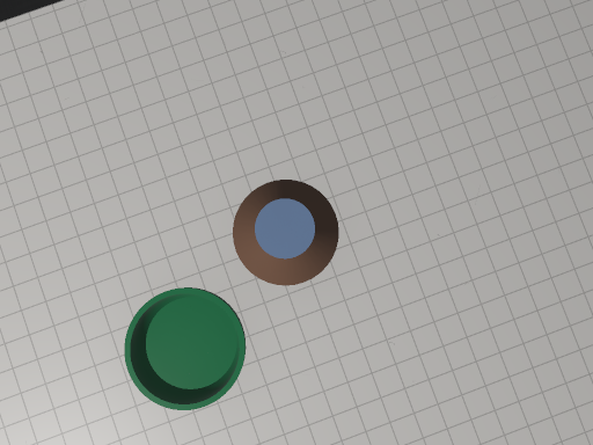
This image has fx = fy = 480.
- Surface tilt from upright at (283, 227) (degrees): 90
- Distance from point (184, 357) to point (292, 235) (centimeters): 17.6
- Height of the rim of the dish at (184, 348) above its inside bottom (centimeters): 2.2
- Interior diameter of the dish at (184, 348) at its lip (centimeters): 7.7
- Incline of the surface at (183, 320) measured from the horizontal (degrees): 0
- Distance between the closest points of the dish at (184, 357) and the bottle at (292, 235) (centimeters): 3.4
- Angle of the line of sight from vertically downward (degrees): 4
